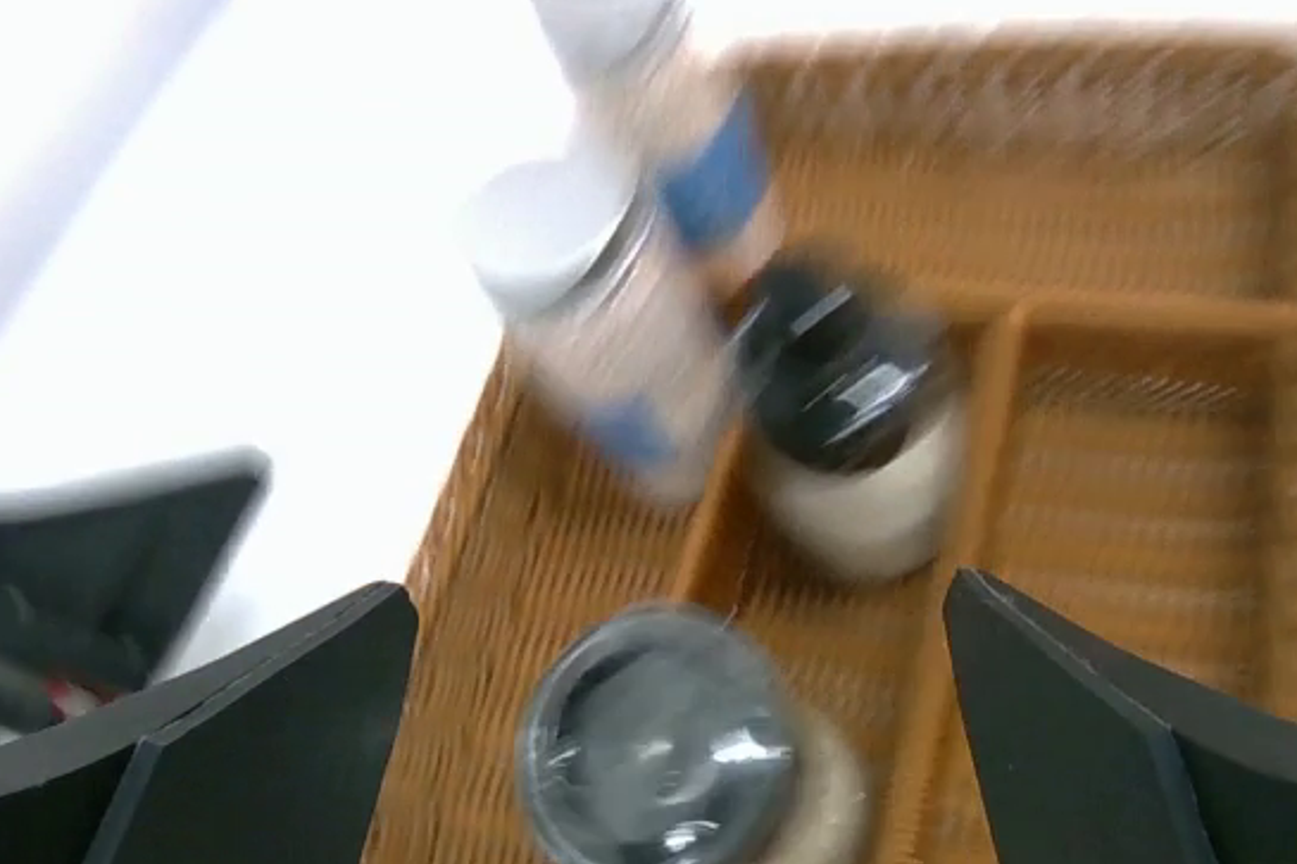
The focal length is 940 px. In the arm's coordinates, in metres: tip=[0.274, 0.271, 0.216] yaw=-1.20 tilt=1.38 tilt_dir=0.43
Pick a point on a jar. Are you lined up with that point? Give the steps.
Jar: at (674, 779)
Where the gripper would land, going straight down: (777, 702)
Error right in the image: about -0.025 m
Error up in the image: about -0.014 m
Image right, in the arm's axes = (cos(yaw), sin(yaw)) = (cos(-1.20), sin(-1.20)) = (0.362, -0.932)
Image up, in the arm's axes = (-sin(yaw), cos(yaw)) = (0.932, 0.362)
Move = error right * image right + error up * image up = -0.025 * (0.362, -0.932) + (-0.014) * (0.932, 0.362) = (-0.022, 0.018) m
Goal = tip + move = (0.274, 0.271) + (-0.022, 0.018) = (0.252, 0.289) m
Distance to move = sqrt((-0.022)^2 + 0.018^2) = 0.028 m
Lined up (within 0.02 m)? 0.028 >= 0.02, so no
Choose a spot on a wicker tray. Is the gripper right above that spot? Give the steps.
Wicker tray: at (1114, 208)
Where the gripper would land, going straight down: (777, 702)
Error right in the image: about 0.122 m
Error up in the image: about 0.220 m
Image right, in the arm's axes = (cos(yaw), sin(yaw)) = (cos(-1.20), sin(-1.20)) = (0.362, -0.932)
Image up, in the arm's axes = (-sin(yaw), cos(yaw)) = (0.932, 0.362)
Move = error right * image right + error up * image up = 0.122 * (0.362, -0.932) + 0.220 * (0.932, 0.362) = (0.249, -0.034) m
Goal = tip + move = (0.274, 0.271) + (0.249, -0.034) = (0.523, 0.237) m
Distance to move = sqrt(0.249^2 + (-0.034)^2) = 0.251 m
Lined up (within 0.02 m)? 0.251 >= 0.02, so no
